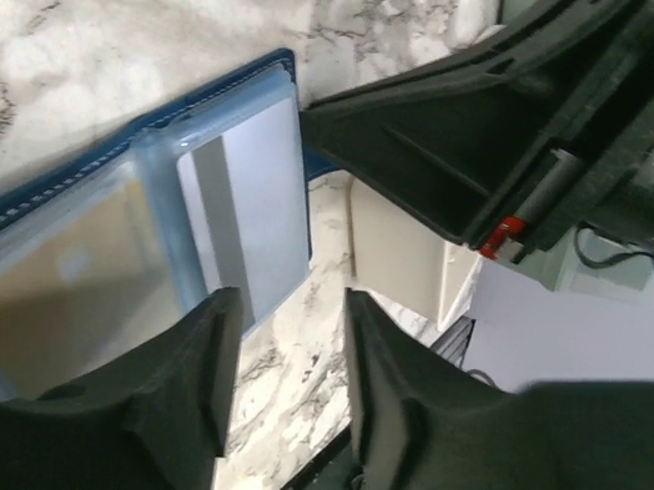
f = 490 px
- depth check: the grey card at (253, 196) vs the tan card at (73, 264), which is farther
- The grey card
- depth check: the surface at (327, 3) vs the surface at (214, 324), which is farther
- The surface at (327, 3)
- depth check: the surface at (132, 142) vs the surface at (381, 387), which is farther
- The surface at (132, 142)
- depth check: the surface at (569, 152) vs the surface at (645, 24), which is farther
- The surface at (569, 152)
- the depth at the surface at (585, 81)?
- 14.9 centimeters
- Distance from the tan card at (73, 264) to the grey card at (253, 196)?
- 6.9 centimeters
